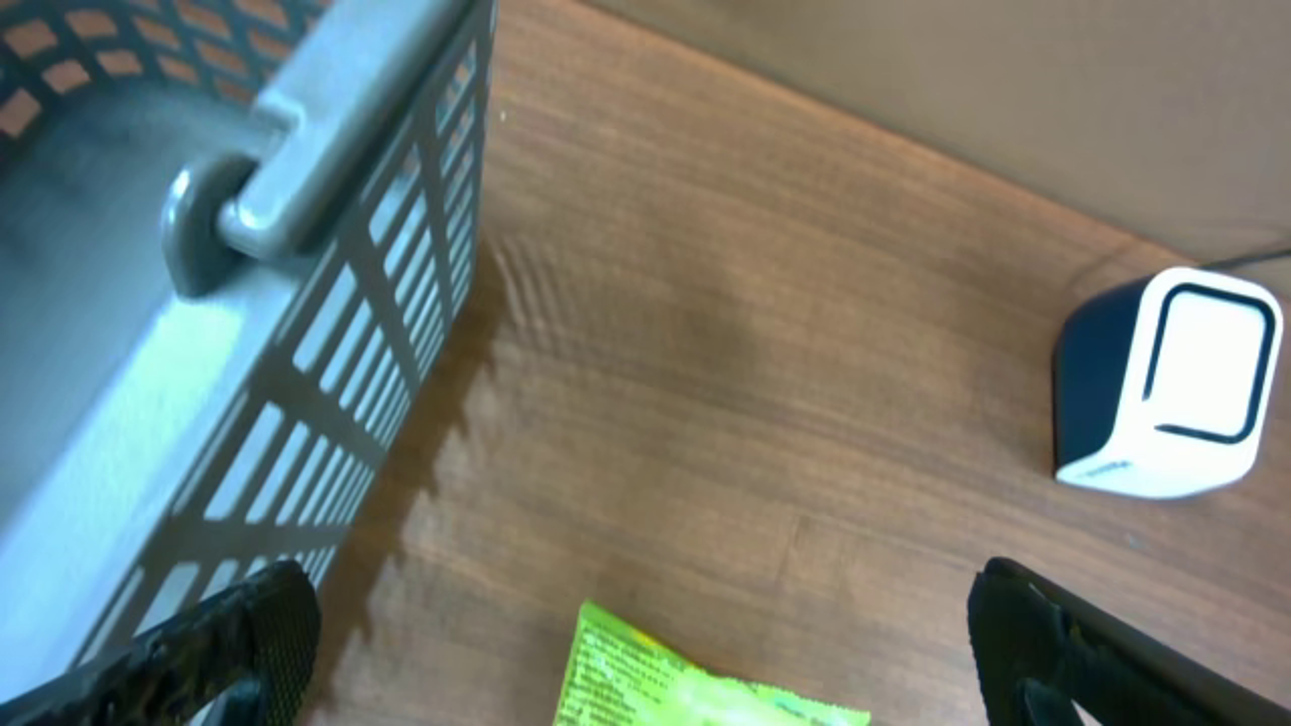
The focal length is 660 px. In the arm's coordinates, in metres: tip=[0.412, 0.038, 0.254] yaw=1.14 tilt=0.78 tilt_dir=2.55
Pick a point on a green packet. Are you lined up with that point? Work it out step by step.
Green packet: at (634, 686)
Spot straight below the gripper: (563, 581)
Gap right in the picture: about 0.034 m
Gap up in the picture: about -0.047 m
Picture right, in the arm's axes = (cos(yaw), sin(yaw)) = (cos(1.14), sin(1.14)) = (0.418, 0.909)
Picture up, in the arm's axes = (-sin(yaw), cos(yaw)) = (-0.909, 0.418)
Move = gap right * picture right + gap up * picture up = 0.034 * (0.418, 0.909) + (-0.047) * (-0.909, 0.418) = (0.057, 0.011) m
New position = tip + move = (0.412, 0.038) + (0.057, 0.011) = (0.469, 0.049) m
Length of the move = sqrt(0.057^2 + 0.011^2) = 0.058 m
Lined up (within 0.02 m)? 0.058 >= 0.02, so no
